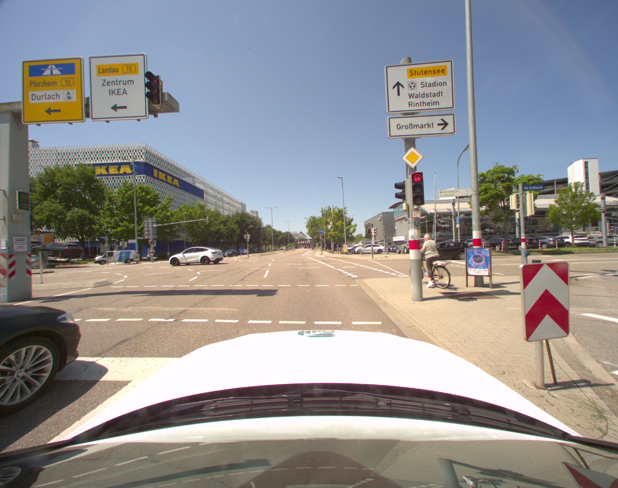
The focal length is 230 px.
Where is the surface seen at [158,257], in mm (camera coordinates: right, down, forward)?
(-34169, 3292, 50959)

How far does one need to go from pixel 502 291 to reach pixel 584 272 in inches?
246

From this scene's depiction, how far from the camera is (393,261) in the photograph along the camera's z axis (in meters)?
17.4

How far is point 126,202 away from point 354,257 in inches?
1748

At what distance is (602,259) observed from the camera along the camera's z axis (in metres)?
14.1

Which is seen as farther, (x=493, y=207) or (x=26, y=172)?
(x=493, y=207)

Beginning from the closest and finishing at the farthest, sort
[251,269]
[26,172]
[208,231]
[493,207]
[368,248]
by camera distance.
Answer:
[26,172] < [251,269] < [493,207] < [368,248] < [208,231]

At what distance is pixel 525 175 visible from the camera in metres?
19.4

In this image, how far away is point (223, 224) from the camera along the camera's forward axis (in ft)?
208

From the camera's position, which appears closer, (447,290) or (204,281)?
(447,290)

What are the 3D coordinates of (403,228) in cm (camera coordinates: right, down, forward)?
(2236, -356, 5741)

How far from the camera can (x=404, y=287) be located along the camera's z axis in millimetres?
7569

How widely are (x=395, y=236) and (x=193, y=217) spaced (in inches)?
2106

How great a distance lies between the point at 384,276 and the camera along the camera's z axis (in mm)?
10279

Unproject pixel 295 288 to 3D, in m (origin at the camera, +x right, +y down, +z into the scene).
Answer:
(-0.60, 1.55, 7.81)

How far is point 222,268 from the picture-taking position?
53.9 feet

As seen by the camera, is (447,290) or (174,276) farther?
(174,276)

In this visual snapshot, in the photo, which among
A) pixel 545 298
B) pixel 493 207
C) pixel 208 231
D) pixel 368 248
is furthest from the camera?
pixel 208 231

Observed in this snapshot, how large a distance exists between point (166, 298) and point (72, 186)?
2211 inches

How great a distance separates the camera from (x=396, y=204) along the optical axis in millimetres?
60704

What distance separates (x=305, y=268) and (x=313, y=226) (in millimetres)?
52242

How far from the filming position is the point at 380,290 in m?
7.26

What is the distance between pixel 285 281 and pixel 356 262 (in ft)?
30.2
